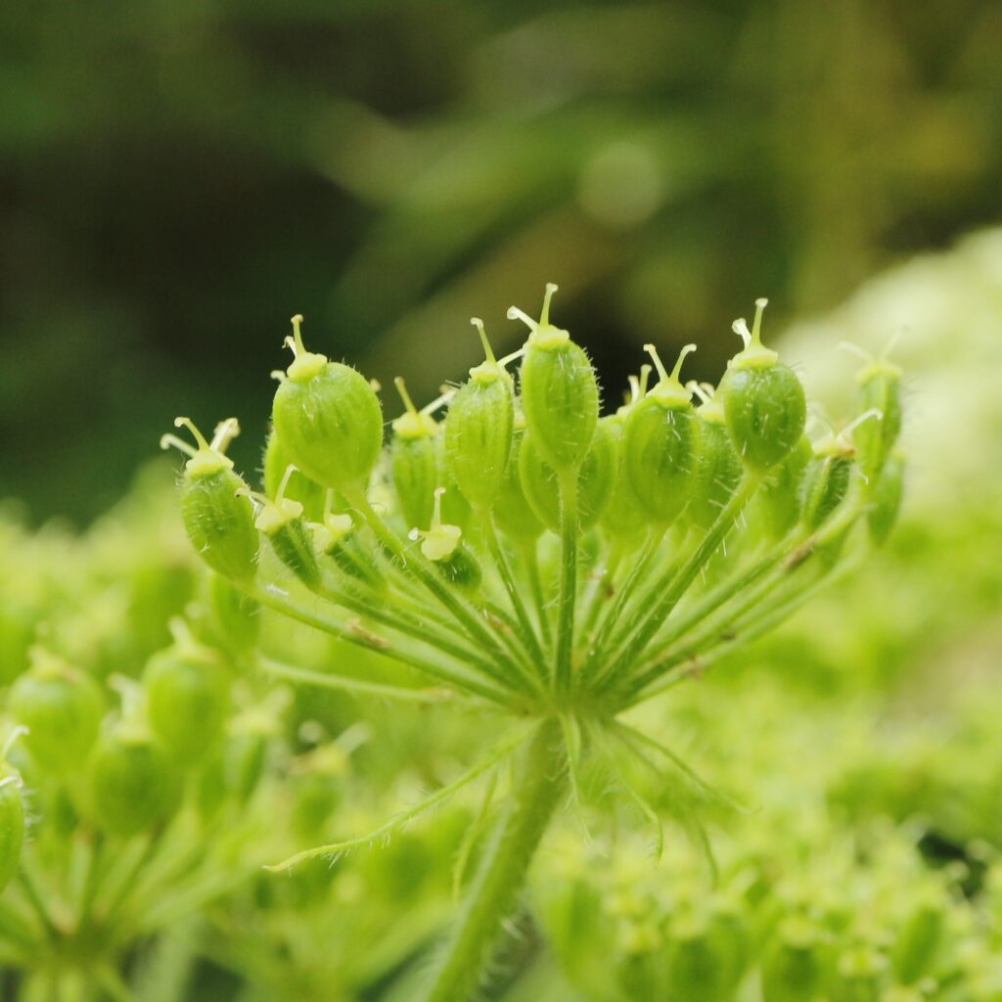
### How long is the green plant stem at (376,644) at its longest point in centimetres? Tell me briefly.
About 1.3 cm.

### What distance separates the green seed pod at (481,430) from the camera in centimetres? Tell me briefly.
Around 9.4 cm.

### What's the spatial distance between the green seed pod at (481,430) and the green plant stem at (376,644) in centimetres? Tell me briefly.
Around 1.1 cm, point to point.

